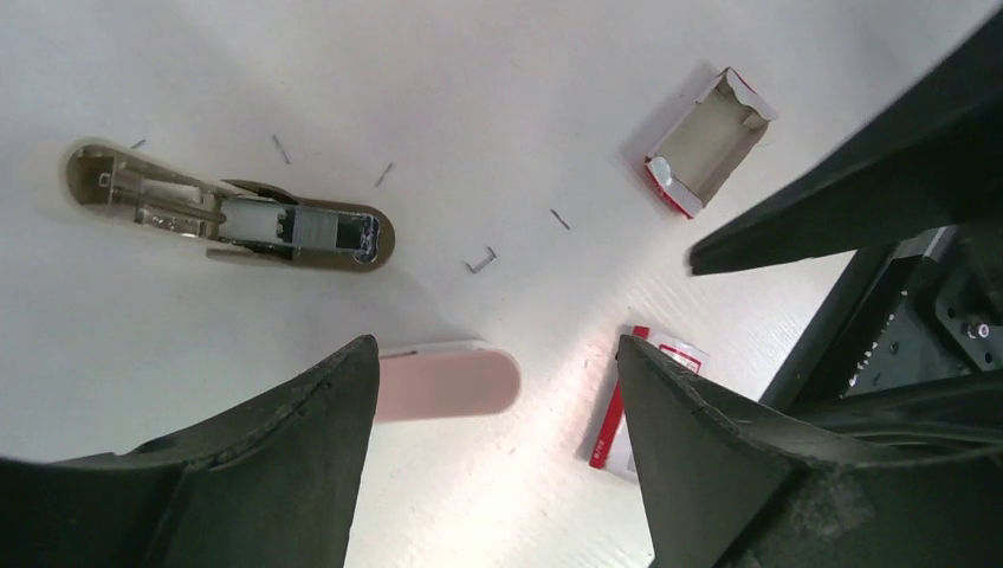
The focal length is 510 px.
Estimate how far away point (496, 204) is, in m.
0.228
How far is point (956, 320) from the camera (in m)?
0.301
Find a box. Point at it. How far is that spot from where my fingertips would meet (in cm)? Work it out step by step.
Where the fingertips would meet: pixel (498, 347), depth ~ 14.9 cm
Box: pixel (712, 136), depth ~ 26.5 cm
Forward = object depth - fingertip depth = 26.5 - 14.9 = 11.6 cm
Right of the fingertips ~ 11.0 cm
Down from the fingertips ~ -9.6 cm
Straight-line distance = sqrt(forward**2 + right**2 + down**2) = sqrt(11.6**2 + 11.0**2 + (-9.6)**2) = 18.6 cm
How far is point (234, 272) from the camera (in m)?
0.195
